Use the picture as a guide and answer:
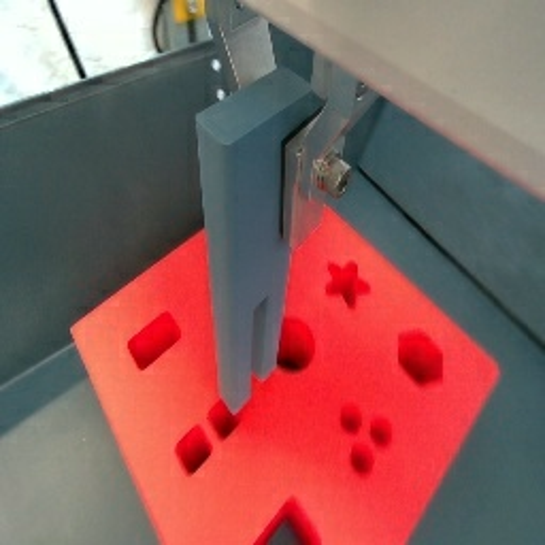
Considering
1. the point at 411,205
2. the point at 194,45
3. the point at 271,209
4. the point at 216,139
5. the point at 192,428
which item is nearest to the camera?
the point at 216,139

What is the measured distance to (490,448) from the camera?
0.263m

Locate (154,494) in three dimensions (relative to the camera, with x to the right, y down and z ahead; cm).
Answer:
(-6.6, 9.8, 19.4)

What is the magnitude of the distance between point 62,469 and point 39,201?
152 mm

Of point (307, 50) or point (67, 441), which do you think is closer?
point (67, 441)

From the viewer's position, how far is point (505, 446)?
264mm

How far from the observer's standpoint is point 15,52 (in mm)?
283

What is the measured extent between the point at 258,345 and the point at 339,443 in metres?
0.071

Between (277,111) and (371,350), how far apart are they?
0.174 meters

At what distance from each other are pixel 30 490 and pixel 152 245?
0.553ft

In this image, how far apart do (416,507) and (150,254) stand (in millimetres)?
260

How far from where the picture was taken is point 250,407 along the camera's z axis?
0.222 meters

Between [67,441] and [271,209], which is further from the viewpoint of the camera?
[67,441]

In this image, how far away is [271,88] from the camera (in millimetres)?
119

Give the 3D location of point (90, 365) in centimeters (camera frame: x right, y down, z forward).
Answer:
(-12.4, 4.9, 23.3)

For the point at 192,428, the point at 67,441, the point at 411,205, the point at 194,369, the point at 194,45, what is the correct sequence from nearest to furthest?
the point at 192,428
the point at 194,369
the point at 67,441
the point at 194,45
the point at 411,205

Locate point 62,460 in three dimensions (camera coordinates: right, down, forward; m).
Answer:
(-0.154, 0.107, 0.249)

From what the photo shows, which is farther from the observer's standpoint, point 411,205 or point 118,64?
point 411,205

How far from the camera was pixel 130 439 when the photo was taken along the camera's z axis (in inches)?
8.23

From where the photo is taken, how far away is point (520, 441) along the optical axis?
26.6 centimetres

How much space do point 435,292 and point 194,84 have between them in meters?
0.277

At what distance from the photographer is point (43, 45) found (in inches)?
11.47

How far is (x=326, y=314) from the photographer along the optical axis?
0.261m
